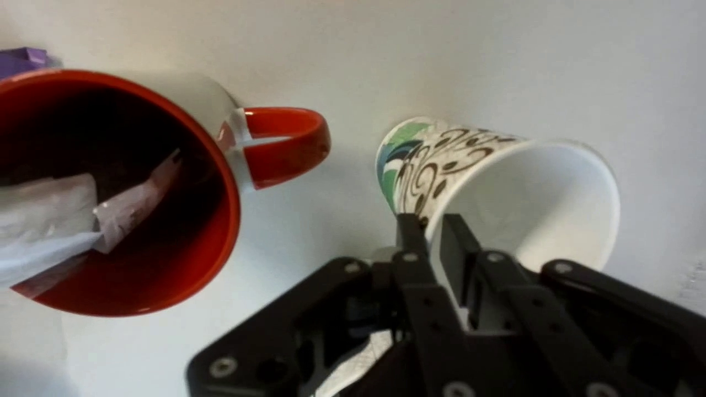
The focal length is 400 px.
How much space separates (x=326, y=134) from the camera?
0.588 feet

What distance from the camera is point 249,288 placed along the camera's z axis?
11.06 inches

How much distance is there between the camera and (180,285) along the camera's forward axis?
0.16m

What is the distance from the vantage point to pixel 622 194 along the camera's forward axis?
0.30 meters

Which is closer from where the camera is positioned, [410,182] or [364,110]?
[410,182]

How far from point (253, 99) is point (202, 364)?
6.98 inches

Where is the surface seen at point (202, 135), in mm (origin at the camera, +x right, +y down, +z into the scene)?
(-49, -21, 129)

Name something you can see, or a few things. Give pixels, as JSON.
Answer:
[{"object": "cup", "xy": [529, 204]}]

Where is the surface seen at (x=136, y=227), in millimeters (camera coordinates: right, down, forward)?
(-95, 12, 176)

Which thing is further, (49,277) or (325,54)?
(325,54)

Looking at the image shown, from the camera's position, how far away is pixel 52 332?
26.8 cm

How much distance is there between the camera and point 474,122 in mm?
259

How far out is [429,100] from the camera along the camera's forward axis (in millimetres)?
249

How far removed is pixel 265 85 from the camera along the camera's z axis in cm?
23.0

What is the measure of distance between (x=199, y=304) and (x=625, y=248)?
323 mm

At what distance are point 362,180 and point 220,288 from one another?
4.82 inches

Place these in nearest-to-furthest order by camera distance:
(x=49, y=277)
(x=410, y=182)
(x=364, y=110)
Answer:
1. (x=49, y=277)
2. (x=410, y=182)
3. (x=364, y=110)

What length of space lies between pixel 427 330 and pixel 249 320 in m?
0.04
